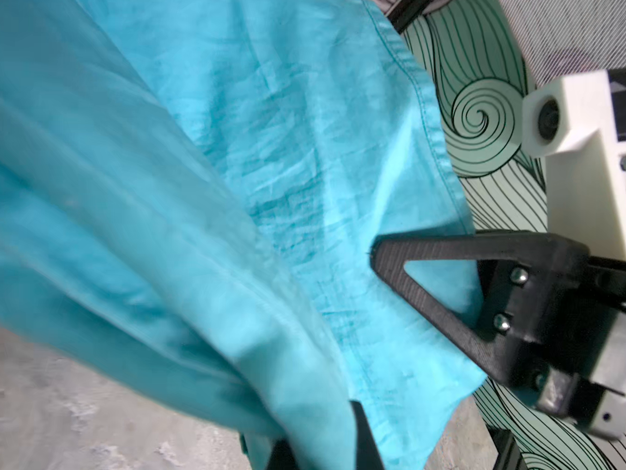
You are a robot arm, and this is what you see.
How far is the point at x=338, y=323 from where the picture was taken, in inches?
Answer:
5.5 in
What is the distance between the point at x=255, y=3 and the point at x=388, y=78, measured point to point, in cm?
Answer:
7.8 cm
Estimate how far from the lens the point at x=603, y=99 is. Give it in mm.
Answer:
139 mm
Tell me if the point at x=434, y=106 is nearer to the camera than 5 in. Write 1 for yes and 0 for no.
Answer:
0
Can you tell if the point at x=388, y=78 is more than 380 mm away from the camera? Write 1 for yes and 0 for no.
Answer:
0
